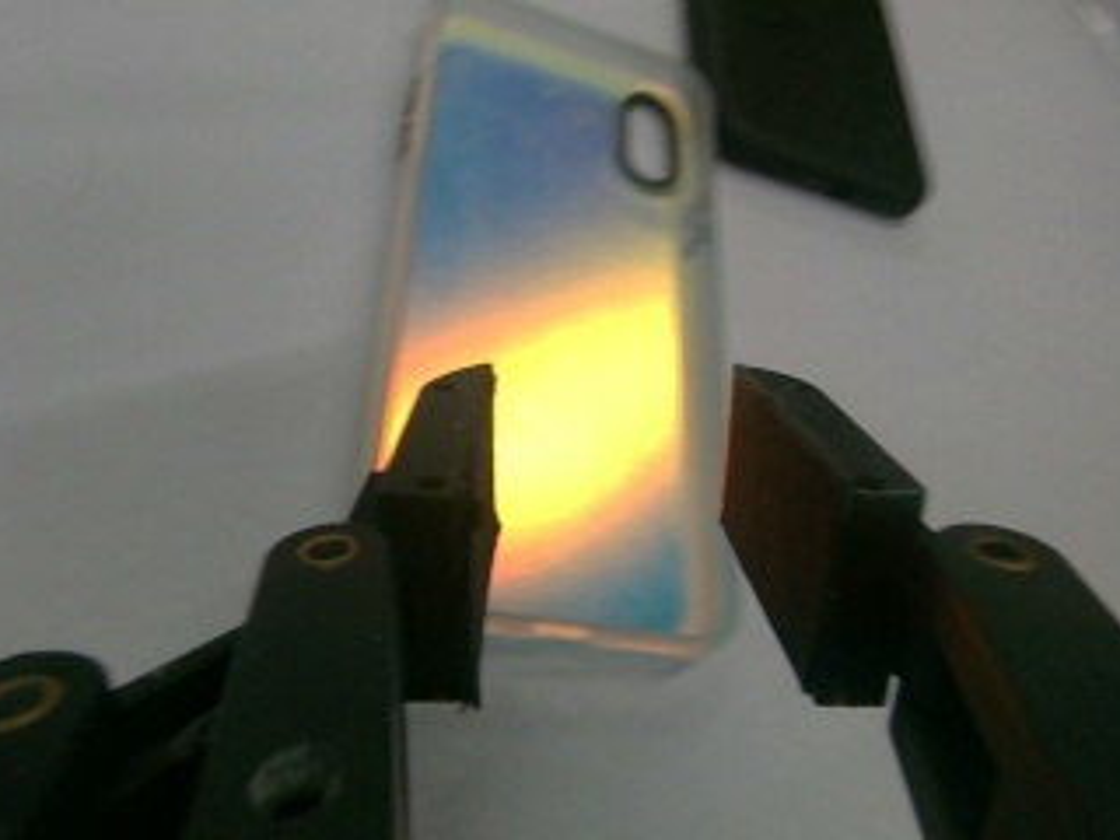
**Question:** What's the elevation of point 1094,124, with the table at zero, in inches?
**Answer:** about 0.0 inches

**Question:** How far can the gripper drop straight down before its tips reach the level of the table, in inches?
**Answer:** about 1.5 inches

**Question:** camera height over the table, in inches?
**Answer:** about 5.1 inches

